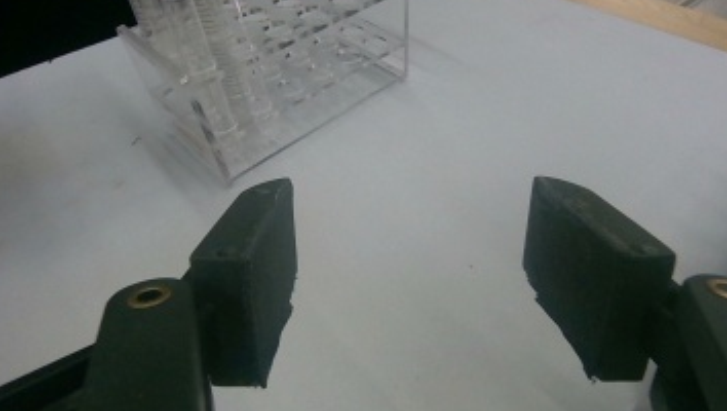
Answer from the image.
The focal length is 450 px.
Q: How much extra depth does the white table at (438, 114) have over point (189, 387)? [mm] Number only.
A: 245
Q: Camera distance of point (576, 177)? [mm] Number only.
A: 254
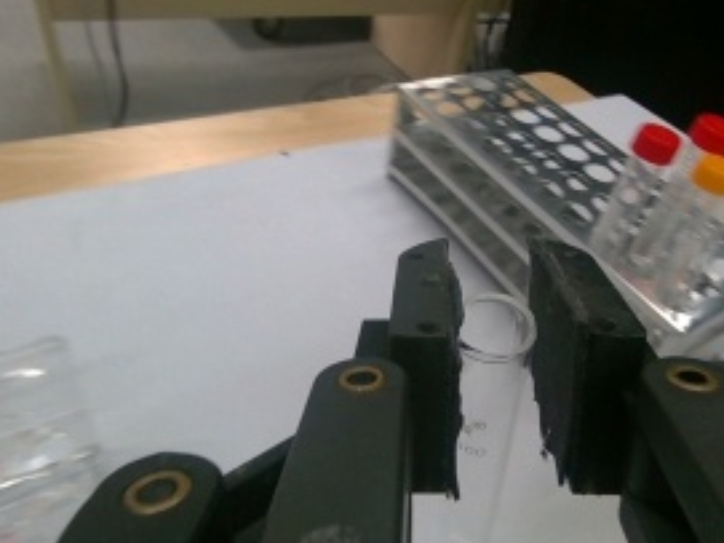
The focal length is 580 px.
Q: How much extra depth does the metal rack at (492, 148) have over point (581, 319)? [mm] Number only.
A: 263
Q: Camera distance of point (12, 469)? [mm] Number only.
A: 179
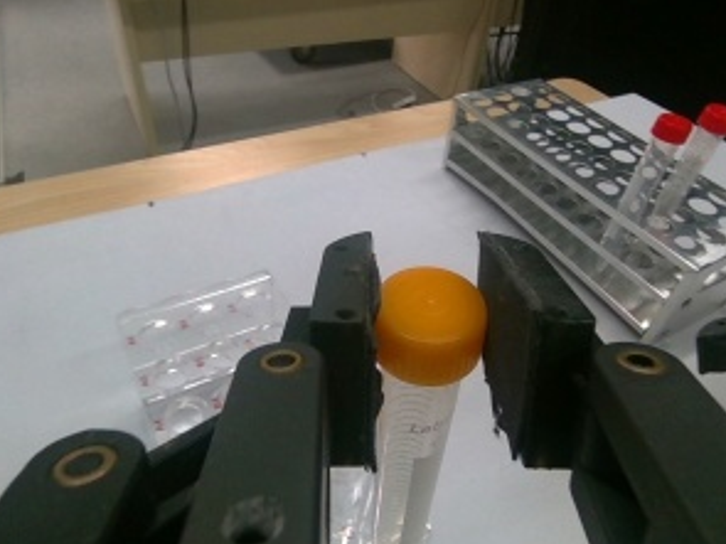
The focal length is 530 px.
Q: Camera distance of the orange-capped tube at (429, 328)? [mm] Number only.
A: 94
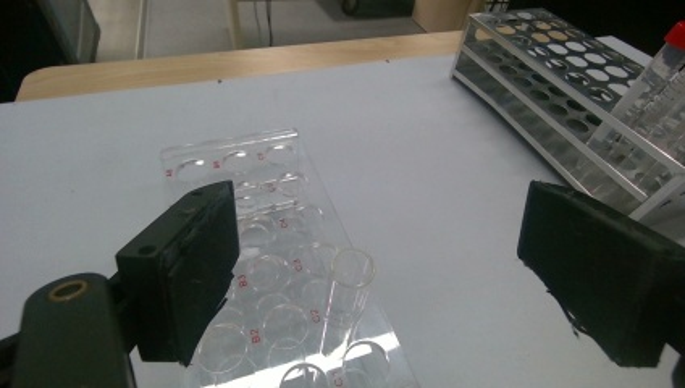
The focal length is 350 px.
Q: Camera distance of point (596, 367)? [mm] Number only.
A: 204
